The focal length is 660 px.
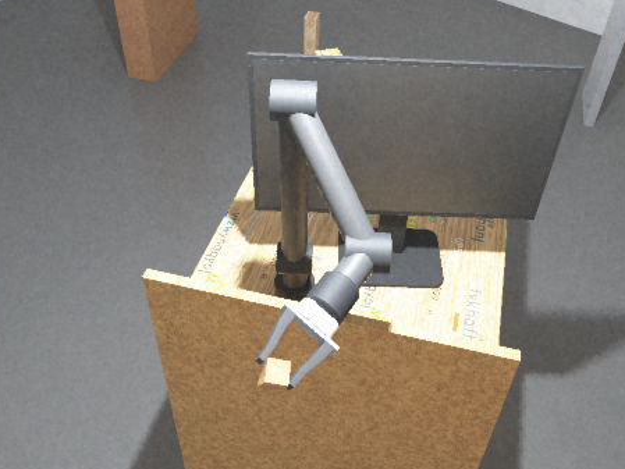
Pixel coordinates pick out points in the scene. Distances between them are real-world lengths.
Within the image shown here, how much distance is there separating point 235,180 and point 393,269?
1413 millimetres

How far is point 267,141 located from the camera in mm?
1204

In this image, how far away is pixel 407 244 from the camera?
1.43m

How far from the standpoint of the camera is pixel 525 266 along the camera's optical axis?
93.12 inches

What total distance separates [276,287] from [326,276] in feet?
1.25

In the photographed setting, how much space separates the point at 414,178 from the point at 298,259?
26.9cm

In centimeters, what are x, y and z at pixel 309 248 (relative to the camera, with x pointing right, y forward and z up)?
(-0.5, 125.6, -2.6)

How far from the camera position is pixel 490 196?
1.28 metres

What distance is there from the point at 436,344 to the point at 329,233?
46.3cm

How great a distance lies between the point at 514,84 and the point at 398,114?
0.20 m

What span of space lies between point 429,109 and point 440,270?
0.38m

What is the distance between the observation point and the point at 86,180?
2.66 m

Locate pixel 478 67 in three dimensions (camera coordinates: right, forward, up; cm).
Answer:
(27.7, 108.5, 27.9)

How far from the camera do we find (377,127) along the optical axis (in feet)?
3.86

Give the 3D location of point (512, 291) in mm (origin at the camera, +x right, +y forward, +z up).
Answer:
(697, 2279, -198)

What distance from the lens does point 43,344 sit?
2.09 meters

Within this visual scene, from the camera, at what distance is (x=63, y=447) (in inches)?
72.95

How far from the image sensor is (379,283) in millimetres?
1352
